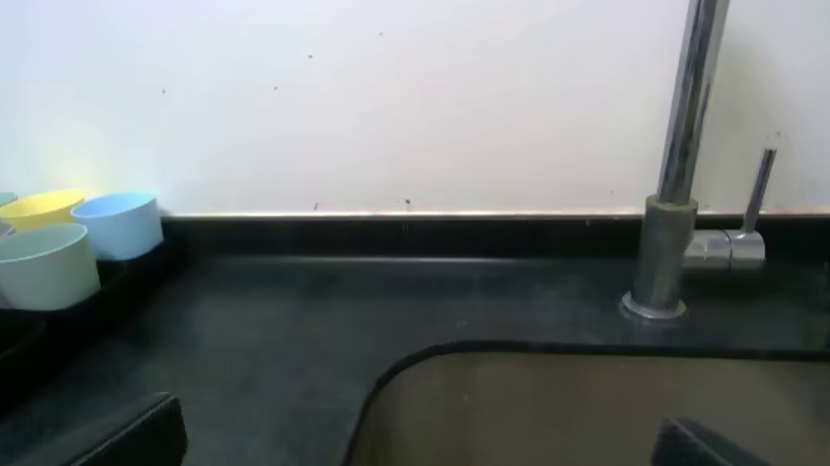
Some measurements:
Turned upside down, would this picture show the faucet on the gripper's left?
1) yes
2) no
1
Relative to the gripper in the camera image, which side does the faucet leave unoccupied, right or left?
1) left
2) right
1
